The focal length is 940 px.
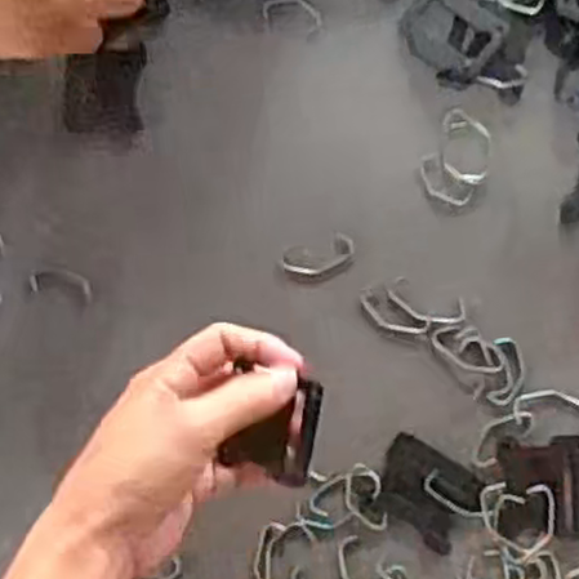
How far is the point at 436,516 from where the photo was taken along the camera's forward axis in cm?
48.2

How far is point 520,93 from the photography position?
497 mm

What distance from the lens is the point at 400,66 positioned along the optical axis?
509 millimetres

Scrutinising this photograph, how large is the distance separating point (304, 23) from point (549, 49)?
13.0 centimetres

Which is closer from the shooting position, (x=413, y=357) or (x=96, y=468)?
(x=96, y=468)

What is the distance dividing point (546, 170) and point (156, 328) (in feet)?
0.72

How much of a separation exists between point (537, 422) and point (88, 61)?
303 mm

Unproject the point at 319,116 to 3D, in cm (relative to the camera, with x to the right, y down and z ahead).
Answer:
(1.6, -9.4, 51.4)

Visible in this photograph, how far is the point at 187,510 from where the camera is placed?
0.41 m

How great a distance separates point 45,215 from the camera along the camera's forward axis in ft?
1.70

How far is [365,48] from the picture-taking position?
512mm

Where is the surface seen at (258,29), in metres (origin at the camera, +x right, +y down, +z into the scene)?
(-0.017, -0.143, 0.517)

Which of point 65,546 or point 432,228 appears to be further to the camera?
point 432,228

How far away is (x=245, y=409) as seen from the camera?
391 mm

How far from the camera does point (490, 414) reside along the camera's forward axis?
0.48m

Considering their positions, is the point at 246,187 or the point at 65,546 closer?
the point at 65,546

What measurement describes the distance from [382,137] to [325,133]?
0.03 m

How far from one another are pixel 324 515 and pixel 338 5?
0.891 ft

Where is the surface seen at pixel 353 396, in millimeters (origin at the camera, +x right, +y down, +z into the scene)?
(33, 55, 490)

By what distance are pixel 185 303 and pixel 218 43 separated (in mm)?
145

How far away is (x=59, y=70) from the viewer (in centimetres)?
50.8
